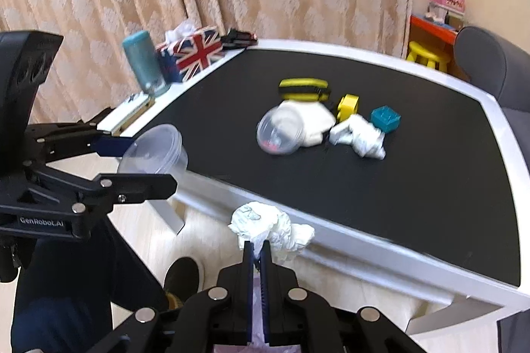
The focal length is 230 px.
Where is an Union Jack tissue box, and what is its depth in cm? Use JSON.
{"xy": [182, 59], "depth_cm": 45.7}
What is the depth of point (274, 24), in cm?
101.3
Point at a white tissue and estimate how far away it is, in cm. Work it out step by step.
Position in the image: (256, 221)
Edges: (232, 214), (299, 250)
Span in the image = sqrt((299 - 232)^2 + (250 - 214)^2) = 76 px
Actual span ≈ 4.8 cm
Depth = focal length * actual span / span in the image = 230 * 4.8 / 76 = 14.5 cm
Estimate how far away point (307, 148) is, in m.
0.292
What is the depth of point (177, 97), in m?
0.449
